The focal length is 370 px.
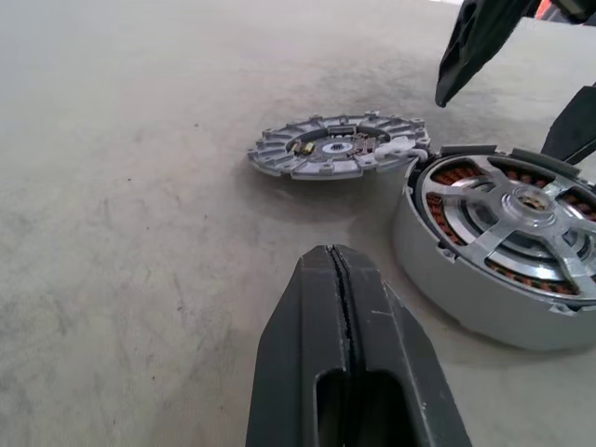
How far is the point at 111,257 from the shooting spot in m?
0.124

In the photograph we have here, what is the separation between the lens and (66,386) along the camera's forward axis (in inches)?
3.66

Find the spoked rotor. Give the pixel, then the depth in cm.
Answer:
[518, 210], 12.4 cm

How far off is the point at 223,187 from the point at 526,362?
0.413 ft

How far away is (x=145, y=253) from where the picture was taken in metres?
0.127

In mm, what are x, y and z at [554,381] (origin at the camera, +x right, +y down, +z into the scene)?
(75, 46, 105)

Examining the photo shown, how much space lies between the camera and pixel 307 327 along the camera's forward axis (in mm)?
62

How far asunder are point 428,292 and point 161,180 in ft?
0.381

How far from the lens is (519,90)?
0.912 ft

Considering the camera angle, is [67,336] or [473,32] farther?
[473,32]

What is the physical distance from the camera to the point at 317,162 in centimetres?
15.2

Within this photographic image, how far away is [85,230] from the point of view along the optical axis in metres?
0.133

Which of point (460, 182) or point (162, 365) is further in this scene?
point (460, 182)

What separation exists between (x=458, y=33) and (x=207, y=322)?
0.563 ft

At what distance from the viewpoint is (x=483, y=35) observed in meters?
0.156

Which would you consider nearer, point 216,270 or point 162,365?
point 162,365

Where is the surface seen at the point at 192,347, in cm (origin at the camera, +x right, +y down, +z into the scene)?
(-2.9, 3.5, 10.3)

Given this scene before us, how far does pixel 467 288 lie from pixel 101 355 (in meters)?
0.106
